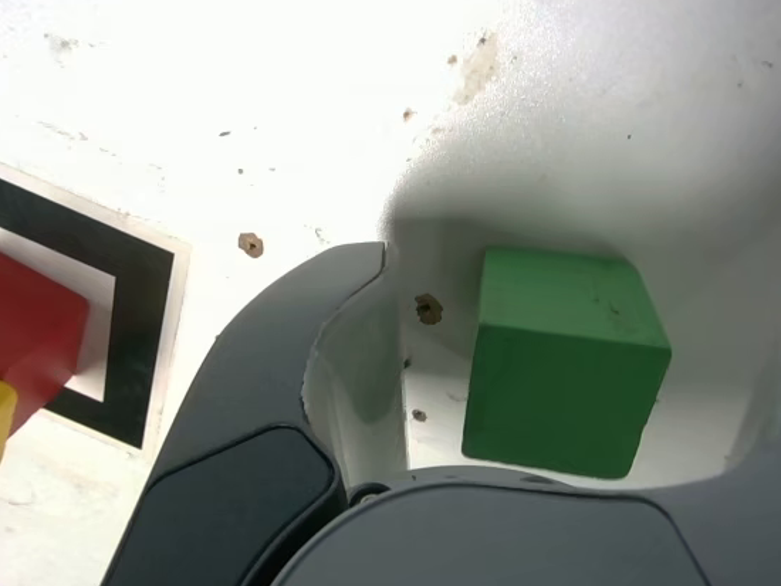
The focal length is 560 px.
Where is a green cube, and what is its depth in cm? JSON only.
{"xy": [565, 363], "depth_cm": 11.6}
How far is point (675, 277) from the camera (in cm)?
14.5
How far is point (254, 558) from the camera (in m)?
0.060
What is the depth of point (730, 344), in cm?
15.1
